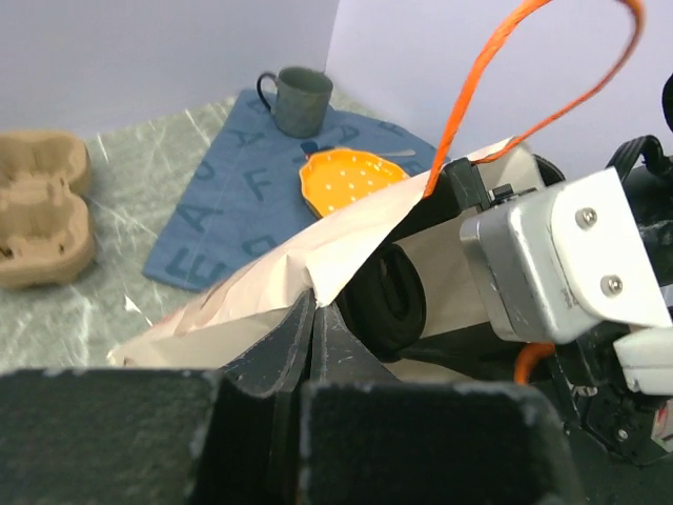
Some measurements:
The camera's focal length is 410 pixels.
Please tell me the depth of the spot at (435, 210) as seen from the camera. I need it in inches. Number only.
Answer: 8
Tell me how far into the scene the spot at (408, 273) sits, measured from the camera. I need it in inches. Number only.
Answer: 11
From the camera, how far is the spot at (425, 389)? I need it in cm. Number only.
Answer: 3
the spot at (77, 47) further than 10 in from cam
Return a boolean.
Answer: true
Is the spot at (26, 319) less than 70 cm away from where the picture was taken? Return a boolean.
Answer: true
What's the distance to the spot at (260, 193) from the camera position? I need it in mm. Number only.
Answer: 583
